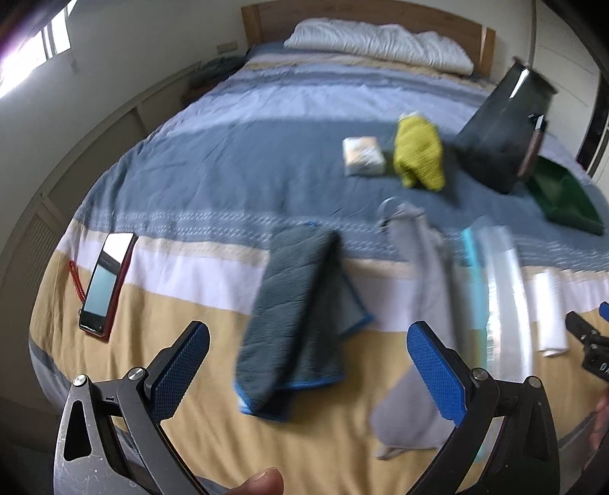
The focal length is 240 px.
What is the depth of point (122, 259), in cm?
26.7
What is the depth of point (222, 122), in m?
0.479
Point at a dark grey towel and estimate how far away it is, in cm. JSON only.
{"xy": [307, 305], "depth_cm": 17.3}
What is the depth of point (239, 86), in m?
0.716
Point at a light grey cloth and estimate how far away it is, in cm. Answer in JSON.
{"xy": [407, 422], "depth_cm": 14.3}
